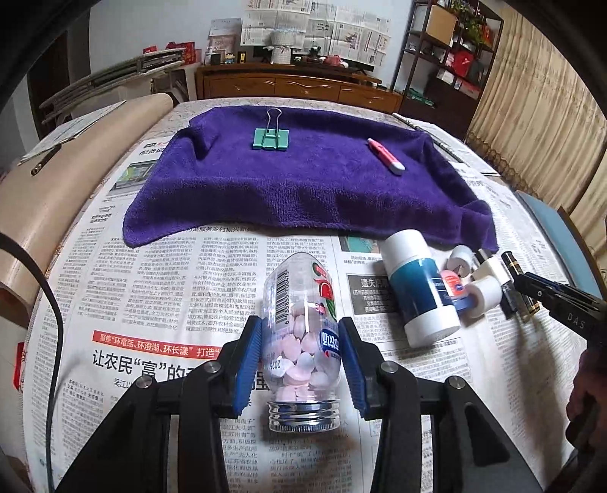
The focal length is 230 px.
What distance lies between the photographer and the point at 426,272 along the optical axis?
0.13 metres

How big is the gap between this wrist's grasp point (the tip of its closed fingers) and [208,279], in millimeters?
66

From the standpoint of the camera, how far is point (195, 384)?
6.3cm

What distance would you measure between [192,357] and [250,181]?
119 millimetres

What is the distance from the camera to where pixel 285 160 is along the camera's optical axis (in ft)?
0.78

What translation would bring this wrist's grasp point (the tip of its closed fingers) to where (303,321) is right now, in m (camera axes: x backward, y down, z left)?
(0.038, -0.012, -0.002)

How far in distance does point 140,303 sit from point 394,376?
0.15 m

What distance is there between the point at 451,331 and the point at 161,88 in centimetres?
224.8

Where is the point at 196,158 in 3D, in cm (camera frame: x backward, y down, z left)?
(-21.9, -11.5, 11.3)

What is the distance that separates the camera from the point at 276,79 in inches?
57.73

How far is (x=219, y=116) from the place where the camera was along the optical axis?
258 mm

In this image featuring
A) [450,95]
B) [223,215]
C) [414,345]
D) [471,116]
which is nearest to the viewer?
[414,345]

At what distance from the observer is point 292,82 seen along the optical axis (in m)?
1.50

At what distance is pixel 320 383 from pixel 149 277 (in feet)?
0.44

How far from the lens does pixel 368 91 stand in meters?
1.58

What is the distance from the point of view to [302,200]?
0.16 metres

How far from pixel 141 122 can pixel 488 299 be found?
1.687ft

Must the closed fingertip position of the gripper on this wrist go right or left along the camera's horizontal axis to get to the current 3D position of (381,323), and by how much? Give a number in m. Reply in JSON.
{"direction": "right", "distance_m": 0.053}

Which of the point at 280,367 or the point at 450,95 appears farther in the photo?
the point at 450,95

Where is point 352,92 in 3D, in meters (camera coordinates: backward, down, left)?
(-1.594, -1.491, -0.460)

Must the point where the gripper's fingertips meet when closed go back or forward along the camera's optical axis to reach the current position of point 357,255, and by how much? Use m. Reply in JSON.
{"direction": "forward", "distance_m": 0.042}

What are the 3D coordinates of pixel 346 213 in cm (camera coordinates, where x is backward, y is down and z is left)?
(-17.1, -3.8, -3.5)

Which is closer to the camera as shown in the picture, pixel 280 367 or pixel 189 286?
pixel 280 367

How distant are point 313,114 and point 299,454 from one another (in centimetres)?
36.7

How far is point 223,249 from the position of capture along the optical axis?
162 mm

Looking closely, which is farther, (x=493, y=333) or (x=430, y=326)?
(x=493, y=333)

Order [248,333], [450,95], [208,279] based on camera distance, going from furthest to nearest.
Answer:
[450,95] > [208,279] > [248,333]
